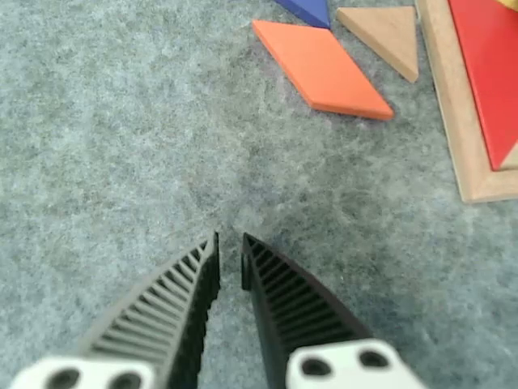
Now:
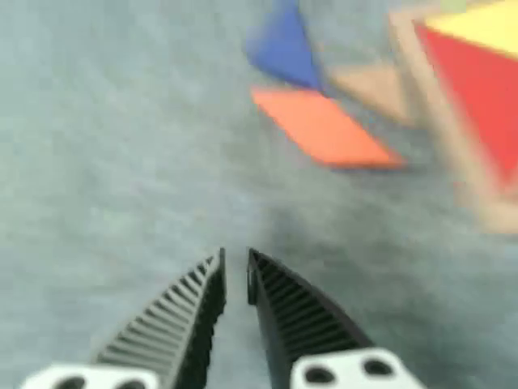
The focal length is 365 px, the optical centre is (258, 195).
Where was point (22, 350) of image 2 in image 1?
out of view
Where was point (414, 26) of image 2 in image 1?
out of view
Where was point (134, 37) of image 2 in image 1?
out of view
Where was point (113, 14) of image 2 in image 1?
out of view
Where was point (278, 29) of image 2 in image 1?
out of view
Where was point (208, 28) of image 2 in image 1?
out of view
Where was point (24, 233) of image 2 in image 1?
out of view
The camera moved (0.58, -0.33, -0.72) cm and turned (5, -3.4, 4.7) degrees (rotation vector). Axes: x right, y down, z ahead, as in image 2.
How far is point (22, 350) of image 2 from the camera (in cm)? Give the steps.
In image 1: out of view, so can't triangulate
Estimated depth ≈ 15.8 cm
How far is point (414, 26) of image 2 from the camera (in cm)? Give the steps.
In image 1: out of view, so can't triangulate
Estimated depth ≈ 17.2 cm
